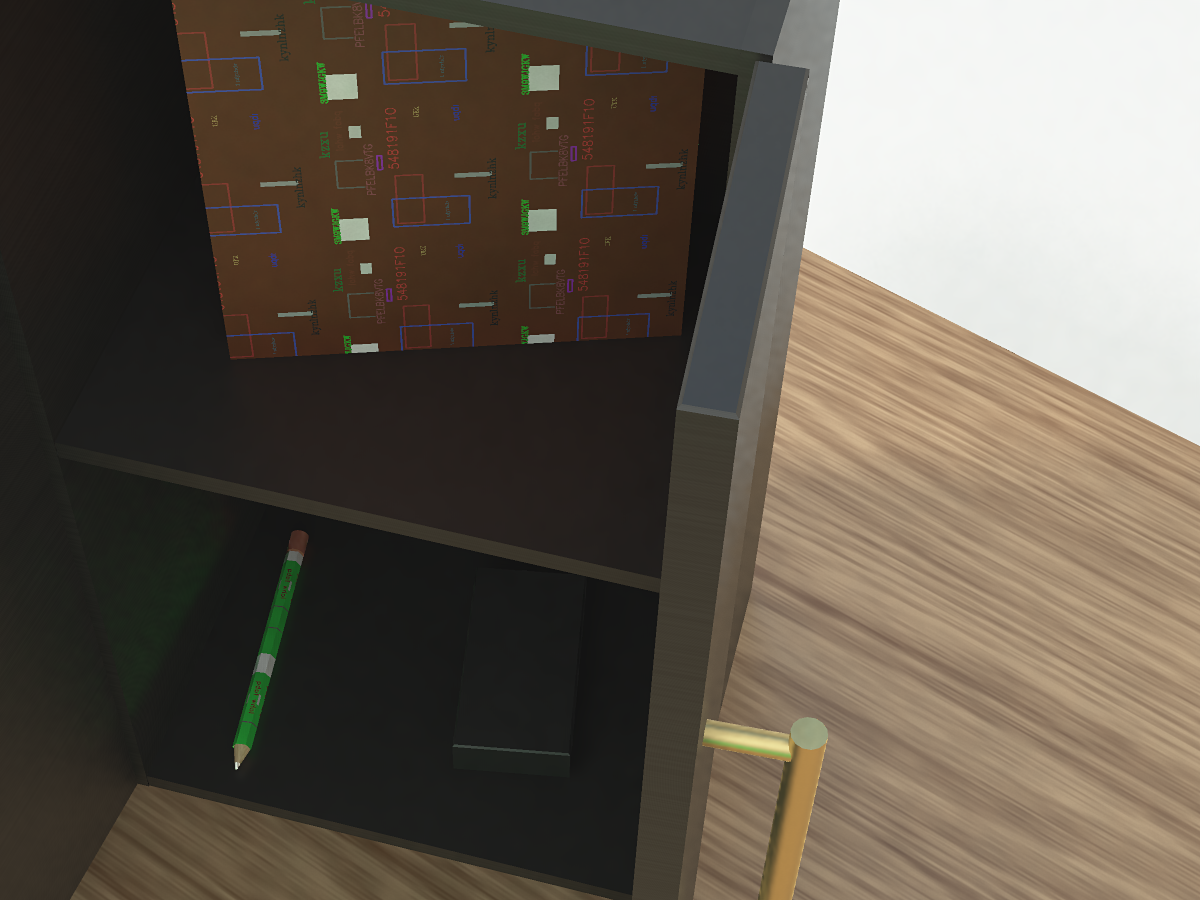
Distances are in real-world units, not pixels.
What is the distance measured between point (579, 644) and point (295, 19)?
15.35 inches

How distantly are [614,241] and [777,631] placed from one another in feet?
1.03

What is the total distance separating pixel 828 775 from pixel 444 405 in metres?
0.30

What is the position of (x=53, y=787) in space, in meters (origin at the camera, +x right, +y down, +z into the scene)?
(-0.221, 0.137, 0.855)

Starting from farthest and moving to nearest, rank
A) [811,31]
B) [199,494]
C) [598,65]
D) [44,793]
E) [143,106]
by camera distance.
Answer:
[199,494] > [44,793] > [143,106] > [598,65] > [811,31]

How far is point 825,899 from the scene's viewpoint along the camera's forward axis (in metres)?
0.92

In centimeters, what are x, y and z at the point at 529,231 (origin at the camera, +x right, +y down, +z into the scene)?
(-2.5, -7.7, 74.2)

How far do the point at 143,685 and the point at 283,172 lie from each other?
0.29 m

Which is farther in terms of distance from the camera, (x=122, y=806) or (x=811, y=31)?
(x=122, y=806)

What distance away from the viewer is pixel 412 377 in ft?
2.55

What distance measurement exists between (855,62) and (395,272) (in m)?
1.63

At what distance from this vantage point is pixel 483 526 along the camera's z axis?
737 mm

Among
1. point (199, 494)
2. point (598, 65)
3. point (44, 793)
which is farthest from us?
point (199, 494)

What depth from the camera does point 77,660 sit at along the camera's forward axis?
2.758 feet

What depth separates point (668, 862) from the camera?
0.63 metres

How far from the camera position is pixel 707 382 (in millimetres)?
468

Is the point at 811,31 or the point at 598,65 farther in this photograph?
the point at 598,65

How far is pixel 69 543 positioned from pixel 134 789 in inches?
7.23

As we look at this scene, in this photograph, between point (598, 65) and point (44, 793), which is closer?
point (598, 65)

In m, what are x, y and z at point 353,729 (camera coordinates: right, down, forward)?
(-0.112, 0.127, 0.958)

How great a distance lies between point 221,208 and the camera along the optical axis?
0.72 metres

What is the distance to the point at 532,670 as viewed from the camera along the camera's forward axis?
95.7 cm

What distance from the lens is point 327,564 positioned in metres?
1.01
